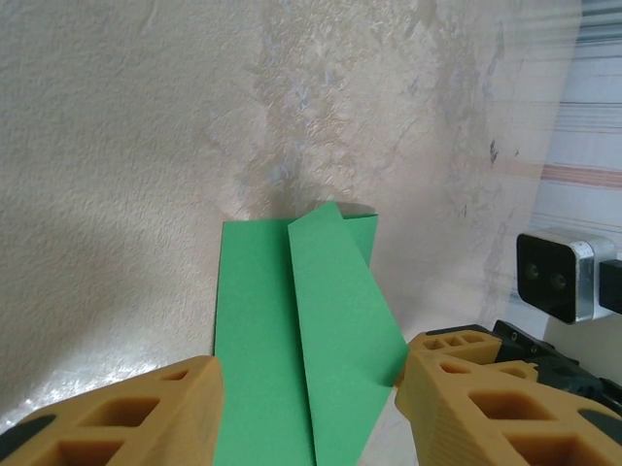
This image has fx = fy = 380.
How far would I have to move to get from the creased paper at (292, 330) to the spot at pixel (604, 53) in a straight line? Measure in mm. Number only.
706
I want to know how far the creased paper at (292, 330) is from the camera. Measure in mm. Number only.
158
camera to the spot at pixel (604, 53) distance pls
Measure in mm. Number only.
582
Depth estimate for the spot at pixel (511, 199), please. Measure in mm. Number only.
465
How far is the spot at pixel (47, 335) from the spot at pixel (30, 40)? Measure in mm. Number only.
63
Estimate how far from the lens the spot at pixel (600, 430) is. Measure in mm. Number only.
57
